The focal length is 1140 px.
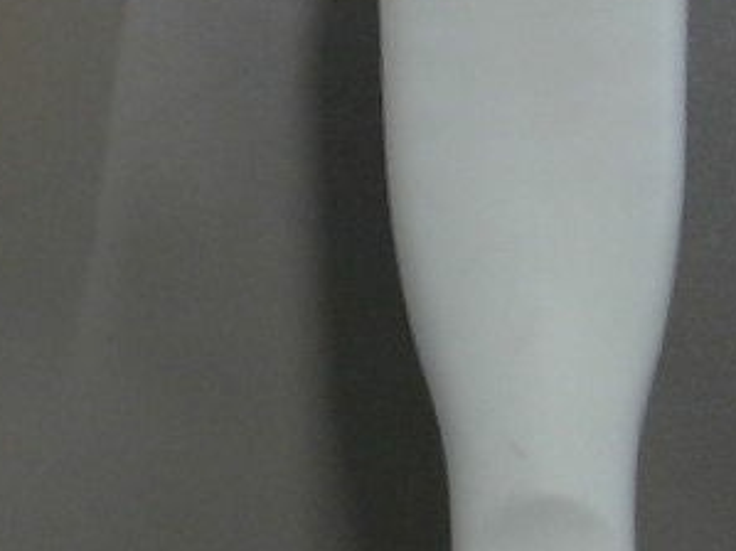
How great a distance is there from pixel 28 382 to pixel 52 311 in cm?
1.6

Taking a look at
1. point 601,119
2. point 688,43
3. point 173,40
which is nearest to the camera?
point 601,119

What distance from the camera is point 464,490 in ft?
0.418

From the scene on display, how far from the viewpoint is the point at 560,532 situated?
0.409ft

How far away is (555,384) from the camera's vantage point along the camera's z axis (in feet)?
0.403

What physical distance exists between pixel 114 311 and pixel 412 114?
14.1 centimetres

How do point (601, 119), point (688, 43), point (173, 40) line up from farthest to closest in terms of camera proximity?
1. point (173, 40)
2. point (688, 43)
3. point (601, 119)

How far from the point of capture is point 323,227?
0.781ft

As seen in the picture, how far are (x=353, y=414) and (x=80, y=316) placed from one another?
0.063 meters

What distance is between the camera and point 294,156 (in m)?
0.239

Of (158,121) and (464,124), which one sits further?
(158,121)

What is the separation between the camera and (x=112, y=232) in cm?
24.8

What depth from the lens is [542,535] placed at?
125 millimetres

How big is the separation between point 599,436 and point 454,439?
1.6cm

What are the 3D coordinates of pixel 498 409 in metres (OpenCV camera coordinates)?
(0.014, 0.014, 0.124)

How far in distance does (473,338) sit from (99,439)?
0.482 ft

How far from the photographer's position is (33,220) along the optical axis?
0.251 metres

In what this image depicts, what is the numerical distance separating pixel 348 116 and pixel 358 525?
0.084m

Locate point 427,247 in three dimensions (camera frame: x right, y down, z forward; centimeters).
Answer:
(0.6, -0.3, 12.5)

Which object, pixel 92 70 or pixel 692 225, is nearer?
pixel 692 225

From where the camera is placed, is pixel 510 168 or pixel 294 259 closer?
pixel 510 168

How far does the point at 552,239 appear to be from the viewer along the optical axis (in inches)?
4.75

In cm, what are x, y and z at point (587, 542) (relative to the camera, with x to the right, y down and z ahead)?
(2.4, 2.9, 12.5)
